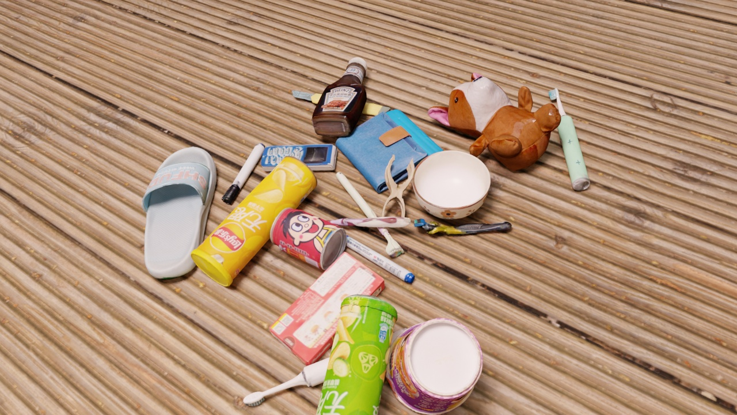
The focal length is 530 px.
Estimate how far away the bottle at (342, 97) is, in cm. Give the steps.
Edges: (362, 58), (325, 136)
Actual span across the line of sight ≈ 15.4 cm
Span in pixels = √((362 − 325)² + (136 − 58)²) = 86 px
Depth = focal length × actual span / span in pixels = 530 × 15.4 / 86 = 94.9 cm
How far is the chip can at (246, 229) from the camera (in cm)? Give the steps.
Edges: (308, 168), (205, 274)
Actual span across the line of sight ≈ 22.2 cm
Span in pixels = √((308 − 205)² + (274 − 168)²) = 148 px
Depth = focal length × actual span / span in pixels = 530 × 22.2 / 148 = 79.5 cm
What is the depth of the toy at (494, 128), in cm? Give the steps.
Edges: (452, 90), (545, 151)
Actual span across the line of sight ≈ 17.9 cm
Span in pixels = √((545 − 452)² + (151 − 90)²) = 111 px
Depth = focal length × actual span / span in pixels = 530 × 17.9 / 111 = 85.5 cm
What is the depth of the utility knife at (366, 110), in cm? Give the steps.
Edges: (291, 93), (389, 110)
Actual span across the line of sight ≈ 18.3 cm
Span in pixels = √((389 − 291)² + (110 − 93)²) = 99 px
Depth = focal length × actual span / span in pixels = 530 × 18.3 / 99 = 98.0 cm
